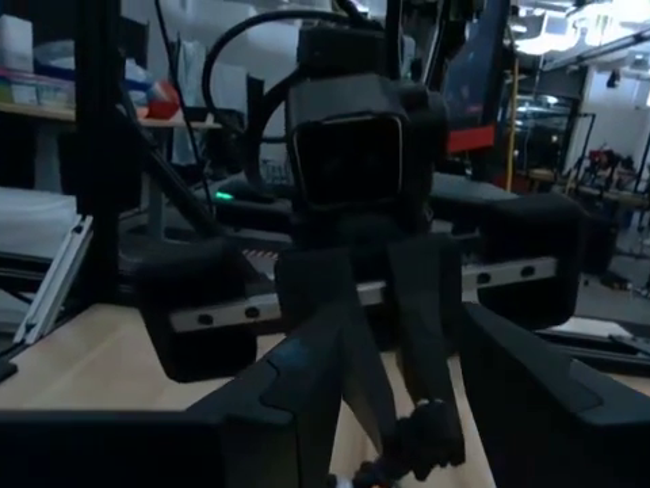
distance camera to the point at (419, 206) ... 20 centimetres.
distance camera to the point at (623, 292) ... 358 centimetres.
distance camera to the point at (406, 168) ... 19 centimetres.
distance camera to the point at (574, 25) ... 431 centimetres.
